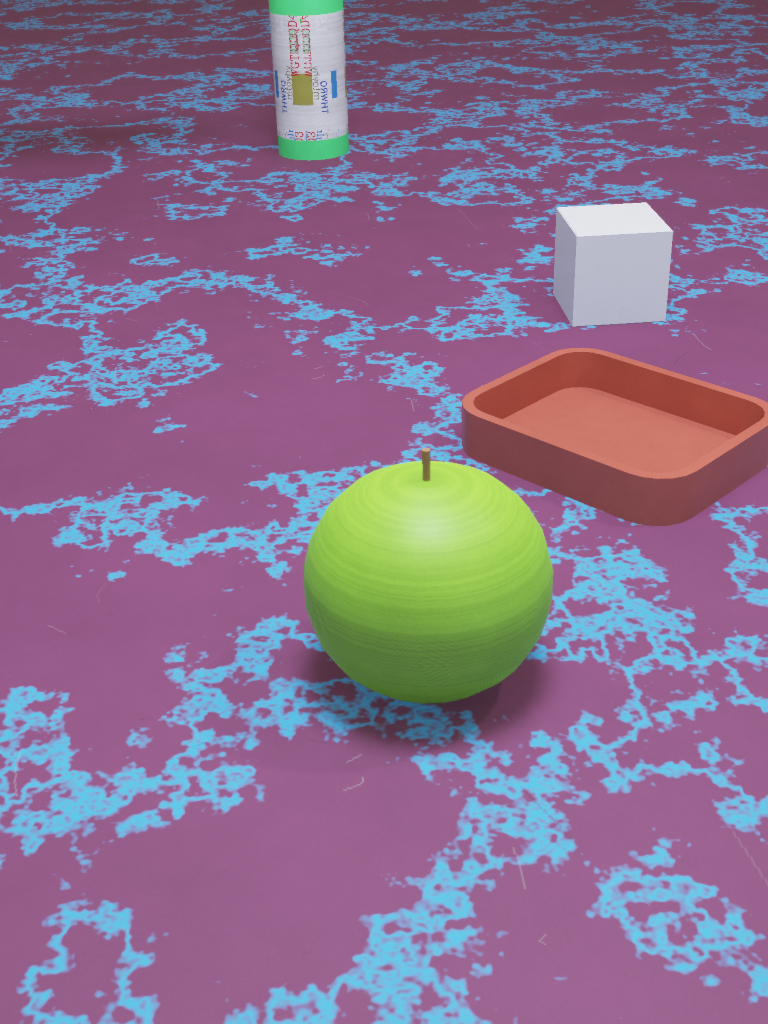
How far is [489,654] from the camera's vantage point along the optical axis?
15.14 inches

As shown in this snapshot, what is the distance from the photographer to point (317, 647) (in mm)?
446

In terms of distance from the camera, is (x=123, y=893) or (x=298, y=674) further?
(x=298, y=674)

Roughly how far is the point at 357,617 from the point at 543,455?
176 mm

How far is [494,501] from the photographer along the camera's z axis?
0.392 m

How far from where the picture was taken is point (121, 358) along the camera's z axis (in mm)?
672

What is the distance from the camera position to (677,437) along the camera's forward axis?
570 millimetres

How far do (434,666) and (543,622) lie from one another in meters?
0.041

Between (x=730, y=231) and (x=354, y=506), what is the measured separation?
1.705 feet

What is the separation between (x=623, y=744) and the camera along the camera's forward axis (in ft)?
1.304

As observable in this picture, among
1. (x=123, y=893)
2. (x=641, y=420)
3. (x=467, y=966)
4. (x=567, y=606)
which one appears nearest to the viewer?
(x=467, y=966)

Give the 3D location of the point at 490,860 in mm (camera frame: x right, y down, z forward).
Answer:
(29, 96, 357)

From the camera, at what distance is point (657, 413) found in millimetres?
591

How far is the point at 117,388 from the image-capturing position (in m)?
0.640

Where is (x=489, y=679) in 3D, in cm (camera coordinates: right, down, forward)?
(3.2, 5.1, 39.5)

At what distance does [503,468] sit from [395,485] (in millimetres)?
165

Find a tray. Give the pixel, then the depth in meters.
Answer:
(618, 429), 0.578 meters

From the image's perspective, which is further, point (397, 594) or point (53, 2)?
point (53, 2)
